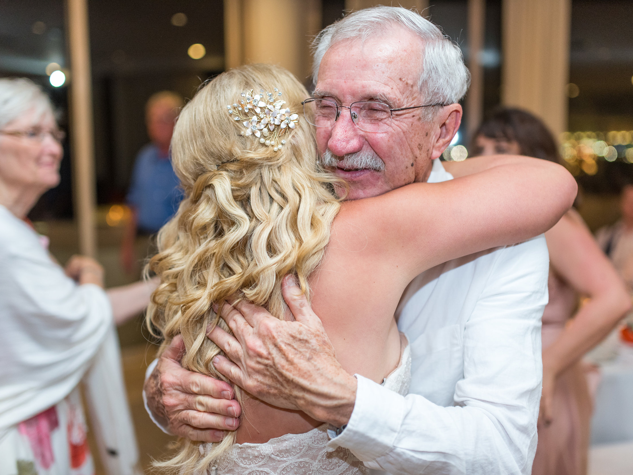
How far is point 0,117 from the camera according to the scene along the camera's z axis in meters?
1.83

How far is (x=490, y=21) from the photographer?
637 cm

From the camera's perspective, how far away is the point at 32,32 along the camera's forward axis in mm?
3065

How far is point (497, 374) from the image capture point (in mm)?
1092

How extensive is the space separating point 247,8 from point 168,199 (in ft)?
8.13

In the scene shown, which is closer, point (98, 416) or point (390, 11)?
point (390, 11)

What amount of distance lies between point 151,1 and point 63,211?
223 centimetres

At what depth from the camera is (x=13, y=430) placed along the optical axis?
5.46 feet

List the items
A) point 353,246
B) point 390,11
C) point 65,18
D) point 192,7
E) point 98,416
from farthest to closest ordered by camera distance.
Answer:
point 192,7
point 65,18
point 98,416
point 390,11
point 353,246

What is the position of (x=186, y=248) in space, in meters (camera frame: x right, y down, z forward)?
(-0.30, 0.02, 1.17)

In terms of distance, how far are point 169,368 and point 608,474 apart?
1943 mm

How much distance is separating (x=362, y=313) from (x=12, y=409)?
132cm

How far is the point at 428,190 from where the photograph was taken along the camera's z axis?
1.05 metres

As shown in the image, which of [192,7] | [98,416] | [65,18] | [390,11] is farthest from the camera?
[192,7]

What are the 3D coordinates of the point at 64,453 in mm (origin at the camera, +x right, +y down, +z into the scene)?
(-884, 759, 1817)

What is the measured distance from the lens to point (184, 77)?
18.9 feet

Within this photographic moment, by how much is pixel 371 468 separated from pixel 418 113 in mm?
852

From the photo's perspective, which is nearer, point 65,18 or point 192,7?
point 65,18

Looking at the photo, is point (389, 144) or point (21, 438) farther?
point (21, 438)

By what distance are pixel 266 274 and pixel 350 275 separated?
0.16m

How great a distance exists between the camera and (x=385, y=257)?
100cm

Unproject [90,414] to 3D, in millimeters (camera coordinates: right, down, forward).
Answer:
(-915, 717, 2092)

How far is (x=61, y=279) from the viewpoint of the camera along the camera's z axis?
1.83 m
